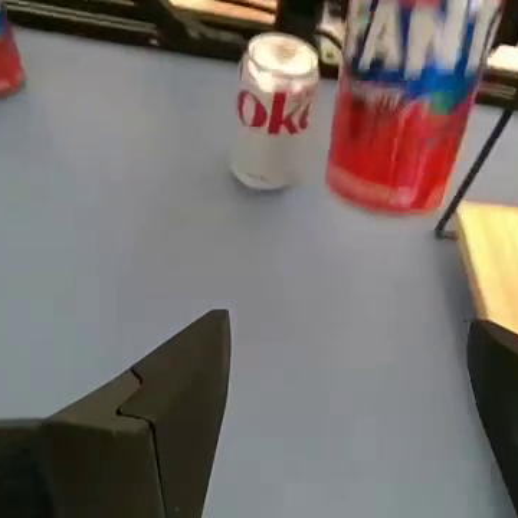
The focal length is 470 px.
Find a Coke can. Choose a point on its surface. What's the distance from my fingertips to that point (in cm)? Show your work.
Where the fingertips would meet: pixel (357, 340), depth ~ 10.9 cm
Coke can: pixel (279, 66), depth ~ 35.0 cm
Ahead = object depth - fingertip depth = 35.0 - 10.9 = 24.1 cm
Right of the fingertips ~ -3.5 cm
Down from the fingertips ~ -16.5 cm
Straight-line distance = sqrt(ahead**2 + right**2 + down**2) = sqrt(24.1**2 + (-3.5)**2 + (-16.5)**2) = 29.4 cm
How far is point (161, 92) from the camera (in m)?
0.50
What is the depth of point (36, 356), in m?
0.31
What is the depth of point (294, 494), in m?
0.29
